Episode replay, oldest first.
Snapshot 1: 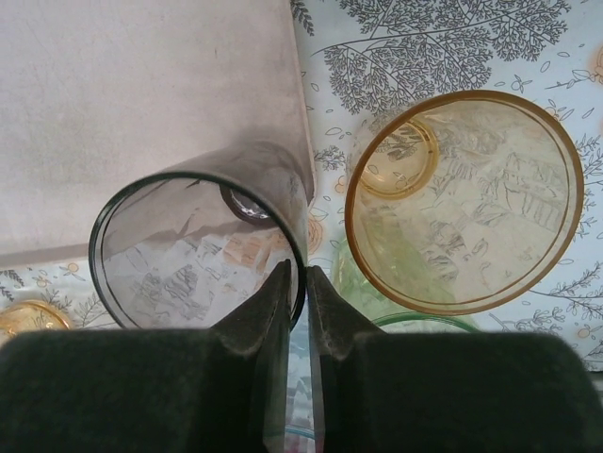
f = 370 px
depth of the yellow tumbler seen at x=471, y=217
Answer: 28 cm
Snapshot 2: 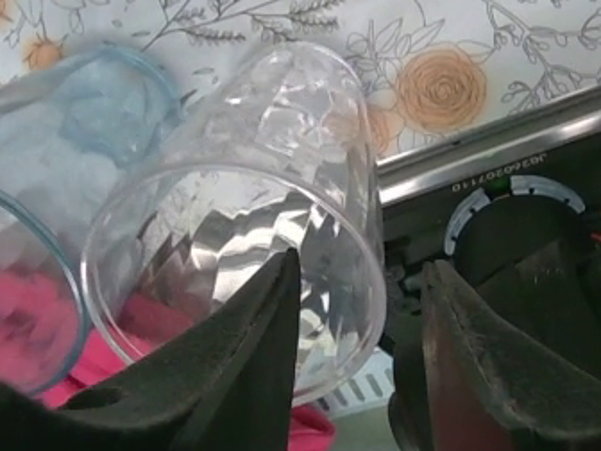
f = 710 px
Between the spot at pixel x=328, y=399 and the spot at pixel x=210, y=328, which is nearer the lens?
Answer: the spot at pixel x=210, y=328
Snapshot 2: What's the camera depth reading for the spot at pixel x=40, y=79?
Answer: 27 cm
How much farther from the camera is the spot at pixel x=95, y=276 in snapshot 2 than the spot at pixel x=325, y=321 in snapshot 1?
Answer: 12 cm
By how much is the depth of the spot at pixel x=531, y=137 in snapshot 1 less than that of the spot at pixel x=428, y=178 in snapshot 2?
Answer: 19 cm
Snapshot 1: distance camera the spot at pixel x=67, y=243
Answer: 29 cm
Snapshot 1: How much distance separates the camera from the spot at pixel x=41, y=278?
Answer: 31 cm
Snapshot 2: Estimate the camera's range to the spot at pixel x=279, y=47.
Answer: 29 cm
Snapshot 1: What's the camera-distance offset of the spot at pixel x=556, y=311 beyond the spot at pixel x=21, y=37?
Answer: 5 cm
